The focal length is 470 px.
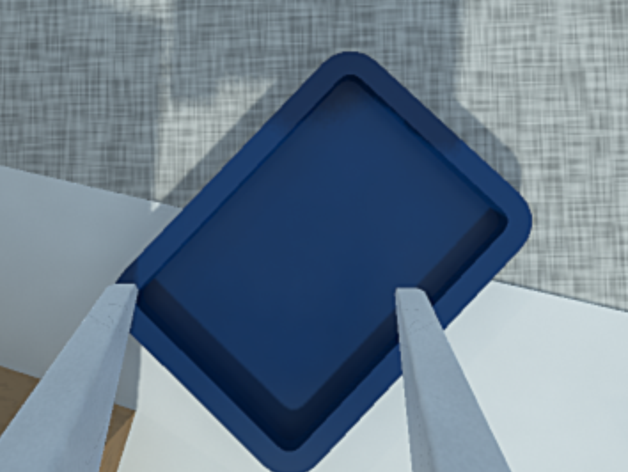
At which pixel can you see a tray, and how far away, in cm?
[320, 259], 16.6 cm

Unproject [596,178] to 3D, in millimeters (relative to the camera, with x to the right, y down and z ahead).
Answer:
(99, -21, 169)

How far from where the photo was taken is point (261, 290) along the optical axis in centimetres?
16.6

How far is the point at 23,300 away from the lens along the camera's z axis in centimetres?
16.9

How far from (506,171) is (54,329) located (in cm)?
17.0

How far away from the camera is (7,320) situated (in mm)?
170

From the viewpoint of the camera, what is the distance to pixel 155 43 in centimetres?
16.6

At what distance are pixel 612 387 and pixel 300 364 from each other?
10.7 cm

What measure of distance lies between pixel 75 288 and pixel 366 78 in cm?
12.6

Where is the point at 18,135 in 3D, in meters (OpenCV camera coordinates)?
(-0.108, -0.037, 0.167)

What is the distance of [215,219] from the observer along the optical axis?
0.542 feet

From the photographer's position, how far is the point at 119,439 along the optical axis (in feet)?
0.53

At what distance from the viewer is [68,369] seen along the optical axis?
9.5 centimetres

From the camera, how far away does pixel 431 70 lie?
0.547 feet

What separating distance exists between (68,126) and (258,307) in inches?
3.74
